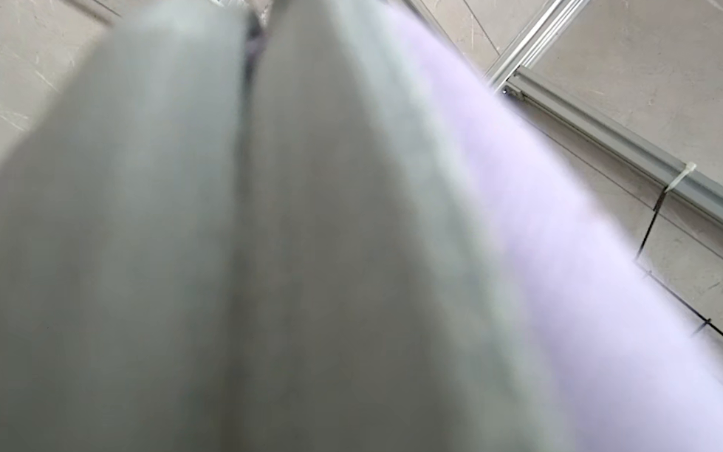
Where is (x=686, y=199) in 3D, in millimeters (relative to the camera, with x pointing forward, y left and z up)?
(681, -375, 28)

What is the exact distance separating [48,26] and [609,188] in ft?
2.312

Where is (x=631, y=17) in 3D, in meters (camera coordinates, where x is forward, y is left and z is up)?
(0.787, -0.364, 0.272)

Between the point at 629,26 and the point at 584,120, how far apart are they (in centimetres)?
14.3

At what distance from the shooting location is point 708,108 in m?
0.711

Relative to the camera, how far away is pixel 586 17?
0.821 m

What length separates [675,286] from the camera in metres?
0.683

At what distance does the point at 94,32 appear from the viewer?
42.9 cm

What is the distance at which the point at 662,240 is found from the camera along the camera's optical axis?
703mm

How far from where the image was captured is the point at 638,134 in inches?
29.33

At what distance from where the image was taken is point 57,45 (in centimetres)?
41.4

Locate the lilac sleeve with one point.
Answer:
[594, 303]

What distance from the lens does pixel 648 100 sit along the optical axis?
0.748m
